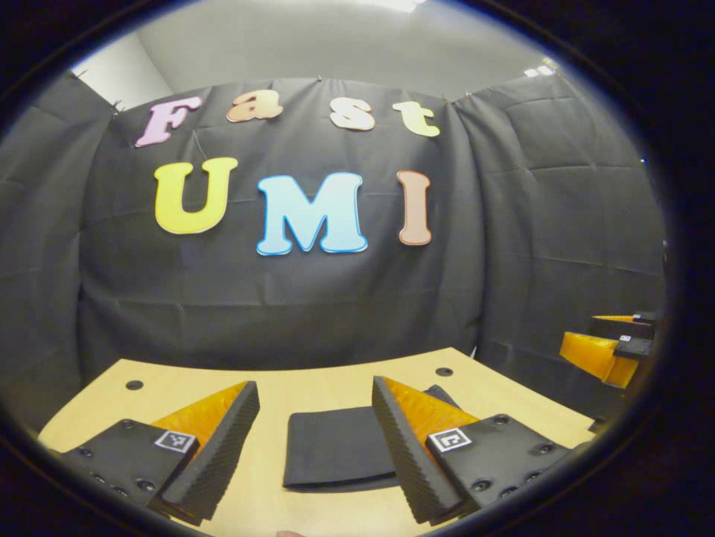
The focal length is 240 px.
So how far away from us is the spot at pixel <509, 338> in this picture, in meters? I'd estimate 0.873 meters.
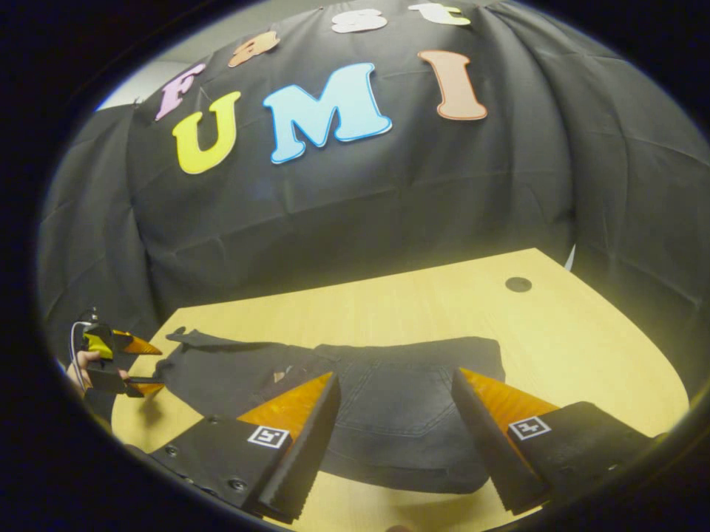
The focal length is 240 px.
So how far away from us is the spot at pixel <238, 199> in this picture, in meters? I'd estimate 0.632 meters.
